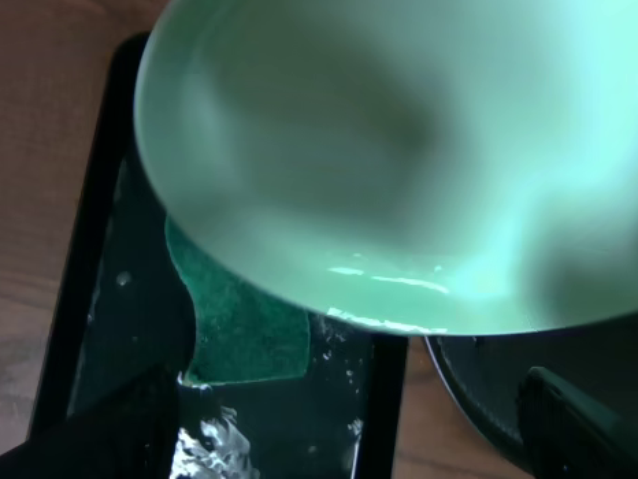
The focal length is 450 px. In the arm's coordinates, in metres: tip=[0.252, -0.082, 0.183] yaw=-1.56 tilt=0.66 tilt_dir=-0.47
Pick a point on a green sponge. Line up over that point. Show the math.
Green sponge: at (253, 329)
Spot straight below the gripper: (249, 323)
Error right in the picture: about 0.003 m
Error up in the picture: about -0.003 m
Picture right, in the arm's axes = (cos(yaw), sin(yaw)) = (cos(-1.56), sin(-1.56)) = (0.011, -1.000)
Picture up, in the arm's axes = (-sin(yaw), cos(yaw)) = (1.000, 0.011)
Move = error right * picture right + error up * picture up = 0.003 * (0.011, -1.000) + (-0.003) * (1.000, 0.011) = (-0.003, -0.003) m
New position = tip + move = (0.252, -0.082) + (-0.003, -0.003) = (0.249, -0.085) m
Length of the move = sqrt((-0.003)^2 + (-0.003)^2) = 0.004 m
Lined up to begin with (within 0.02 m)? 0.004 < 0.02, so yes
